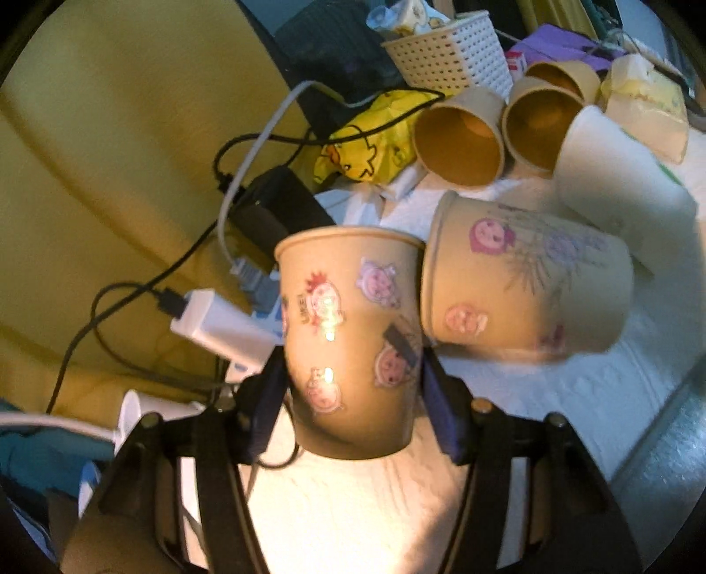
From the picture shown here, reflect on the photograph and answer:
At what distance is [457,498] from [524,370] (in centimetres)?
7.0

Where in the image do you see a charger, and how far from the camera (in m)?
(217,322), 0.129 m

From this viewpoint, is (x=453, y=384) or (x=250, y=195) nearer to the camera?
(x=453, y=384)

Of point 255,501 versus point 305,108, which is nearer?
point 255,501

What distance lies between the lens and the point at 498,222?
8.3 cm

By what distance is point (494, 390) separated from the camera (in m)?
0.111

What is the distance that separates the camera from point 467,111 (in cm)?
13.4

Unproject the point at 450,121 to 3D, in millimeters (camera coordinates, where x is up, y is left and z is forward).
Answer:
(141, -85, 189)

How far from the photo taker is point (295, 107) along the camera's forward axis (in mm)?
185

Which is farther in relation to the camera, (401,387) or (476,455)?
(401,387)

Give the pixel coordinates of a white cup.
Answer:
[618,176]

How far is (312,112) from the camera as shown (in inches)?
8.32

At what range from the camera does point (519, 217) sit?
8.3 centimetres

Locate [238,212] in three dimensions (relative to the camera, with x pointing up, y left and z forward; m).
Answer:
(0.045, 0.067, 0.149)

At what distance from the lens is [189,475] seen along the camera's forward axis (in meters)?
0.134

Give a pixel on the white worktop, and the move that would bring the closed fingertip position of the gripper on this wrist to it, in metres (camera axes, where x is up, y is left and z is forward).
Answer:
(353, 507), offset (-0.083, -0.001, -0.022)

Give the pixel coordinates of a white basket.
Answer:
(449, 53)

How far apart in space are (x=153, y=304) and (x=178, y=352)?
1.64 inches

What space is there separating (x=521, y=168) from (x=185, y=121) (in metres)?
0.244

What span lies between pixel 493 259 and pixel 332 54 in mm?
346

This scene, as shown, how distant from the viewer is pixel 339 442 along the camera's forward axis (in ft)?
0.287

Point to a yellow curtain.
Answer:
(111, 155)
